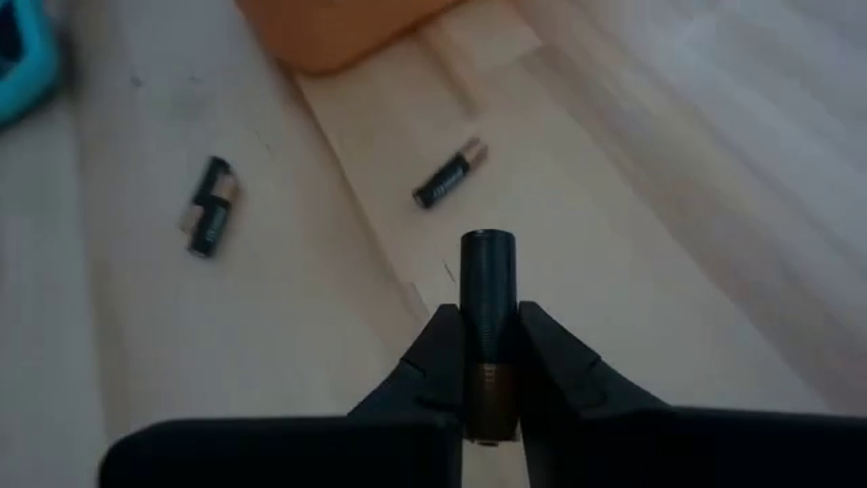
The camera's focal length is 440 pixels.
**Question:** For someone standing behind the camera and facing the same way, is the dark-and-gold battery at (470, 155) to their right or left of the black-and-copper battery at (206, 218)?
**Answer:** right

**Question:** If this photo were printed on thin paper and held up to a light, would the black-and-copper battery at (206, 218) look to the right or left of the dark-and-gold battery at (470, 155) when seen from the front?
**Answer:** left

